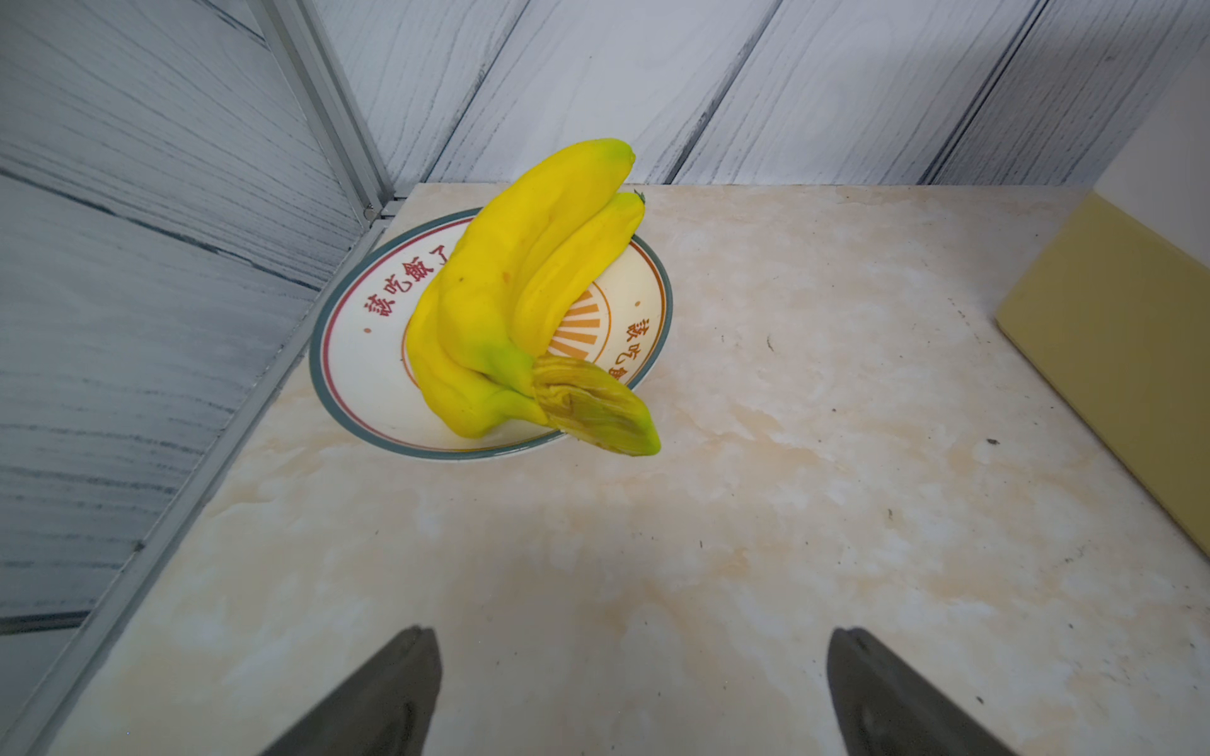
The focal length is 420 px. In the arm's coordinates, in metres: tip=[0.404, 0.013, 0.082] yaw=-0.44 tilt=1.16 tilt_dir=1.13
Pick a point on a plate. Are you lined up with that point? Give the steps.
Plate: at (615, 324)
Going straight down, the gripper lands at: (622, 692)
Gap right in the image ≈ -0.003 m
Gap up in the image ≈ 0.170 m
Image right, in the arm's axes = (cos(yaw), sin(yaw)) = (cos(-0.44), sin(-0.44)) = (0.905, -0.426)
Image up, in the arm's axes = (-sin(yaw), cos(yaw)) = (0.426, 0.905)
Move = gap right · image right + gap up · image up = -0.003 · (0.905, -0.426) + 0.170 · (0.426, 0.905) = (0.070, 0.155) m
Target = tip + move = (0.404, 0.013) + (0.070, 0.155) = (0.474, 0.168) m
Length of the move = √(0.070² + 0.155²) = 0.170 m
Lined up (within 0.02 m)? 0.170 ≥ 0.02, so no
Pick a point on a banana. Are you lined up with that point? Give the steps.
Banana: at (594, 245)
Going straight down, the gripper lands at: (622, 692)
Gap right in the image ≈ -0.014 m
Gap up in the image ≈ 0.199 m
Image right, in the arm's axes = (cos(yaw), sin(yaw)) = (cos(-0.44), sin(-0.44)) = (0.905, -0.426)
Image up, in the arm's axes = (-sin(yaw), cos(yaw)) = (0.426, 0.905)
Move = gap right · image right + gap up · image up = -0.014 · (0.905, -0.426) + 0.199 · (0.426, 0.905) = (0.072, 0.186) m
Target = tip + move = (0.404, 0.013) + (0.072, 0.186) = (0.476, 0.199) m
Length of the move = √(0.072² + 0.186²) = 0.199 m
Lined up (within 0.02 m)? 0.199 ≥ 0.02, so no
